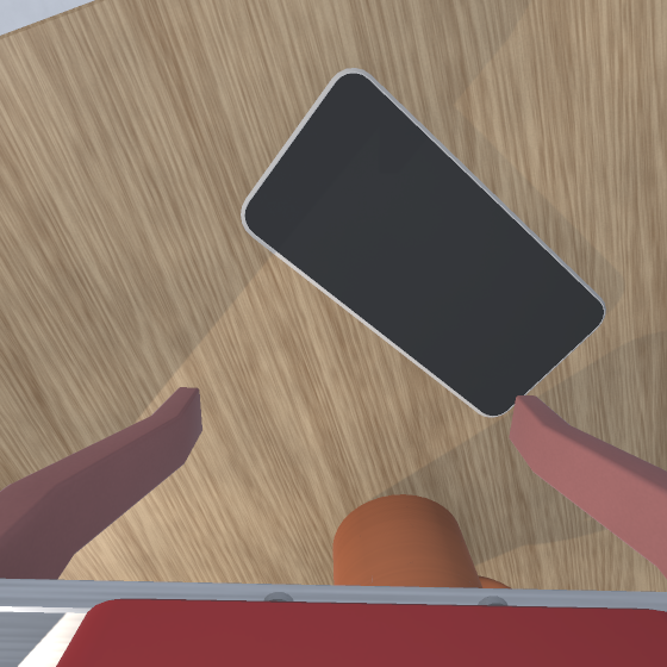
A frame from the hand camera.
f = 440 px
[INFO] Fingers up or down in cam image for the phone: up
[INFO] forward TCP travel left to the phone: 5.8 cm
[INFO] fingertips to point (365, 263): right 0.6 cm, up 4.1 cm and forward 5.7 cm
[INFO] distance from fingertips to point (210, 552): 16.7 cm
[INFO] TCP lateral offset to the phone: right 2.8 cm
[INFO] point (101, 361) horizontal offset from tool tip: left 12.0 cm
[INFO] remaining stroke from the jaw tips to point (101, 361): 6.4 cm
